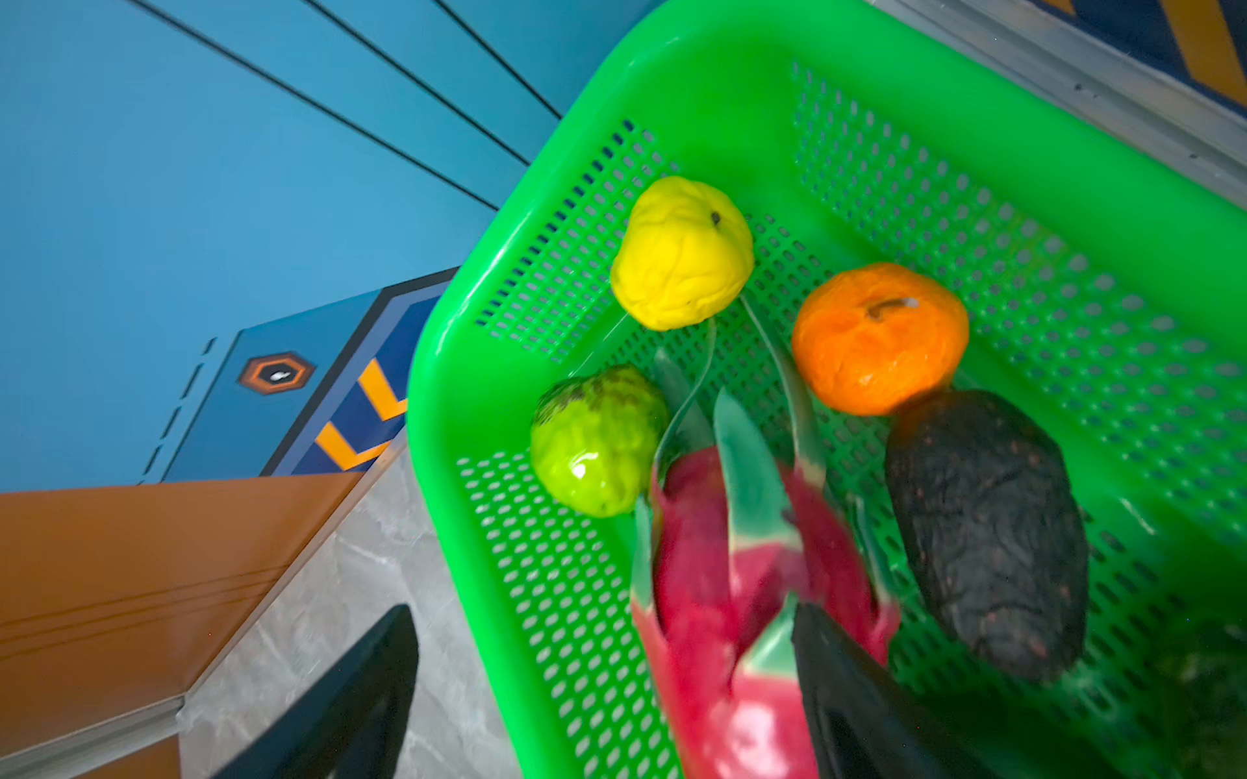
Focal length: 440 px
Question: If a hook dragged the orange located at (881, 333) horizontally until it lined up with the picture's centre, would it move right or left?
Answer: Left.

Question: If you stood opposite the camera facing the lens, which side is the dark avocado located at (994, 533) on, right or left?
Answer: Left.

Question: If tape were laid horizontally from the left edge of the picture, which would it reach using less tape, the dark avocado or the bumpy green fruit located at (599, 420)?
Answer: The bumpy green fruit.

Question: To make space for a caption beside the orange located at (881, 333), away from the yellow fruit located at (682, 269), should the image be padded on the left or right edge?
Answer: Right.

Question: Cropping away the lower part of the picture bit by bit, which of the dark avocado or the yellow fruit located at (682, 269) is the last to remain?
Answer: The yellow fruit.

